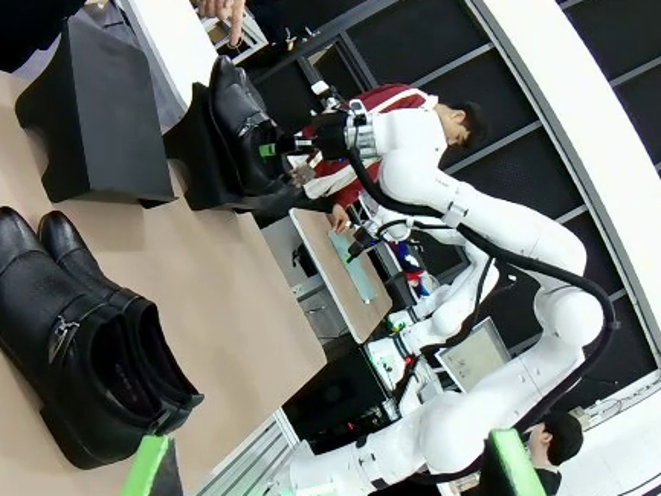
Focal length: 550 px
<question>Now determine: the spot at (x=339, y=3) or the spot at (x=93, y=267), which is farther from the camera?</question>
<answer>spot at (x=339, y=3)</answer>
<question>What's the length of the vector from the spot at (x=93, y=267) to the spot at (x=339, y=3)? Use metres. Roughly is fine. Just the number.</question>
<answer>4.8</answer>
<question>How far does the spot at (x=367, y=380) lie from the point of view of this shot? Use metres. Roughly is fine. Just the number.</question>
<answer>2.1</answer>
